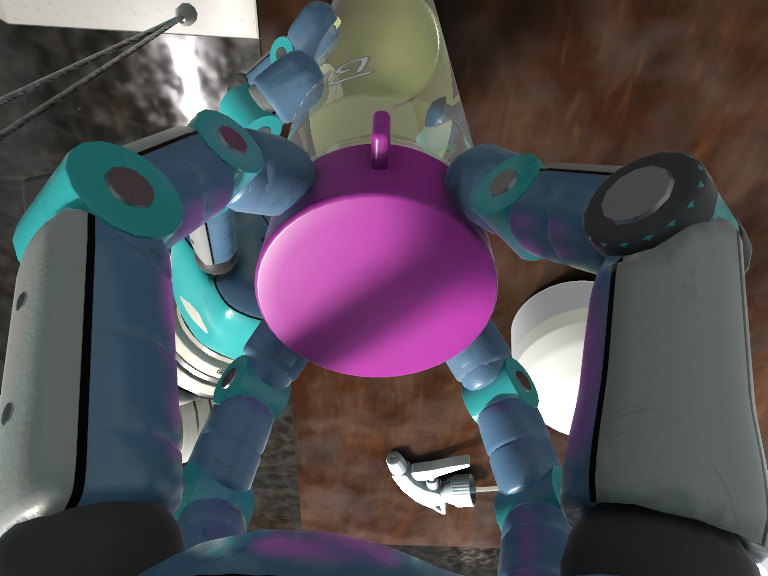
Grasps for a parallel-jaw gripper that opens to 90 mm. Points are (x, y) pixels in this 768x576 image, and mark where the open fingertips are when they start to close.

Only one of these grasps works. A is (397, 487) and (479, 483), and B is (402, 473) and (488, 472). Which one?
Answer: A

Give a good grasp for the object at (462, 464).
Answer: [[390, 475], [476, 471]]

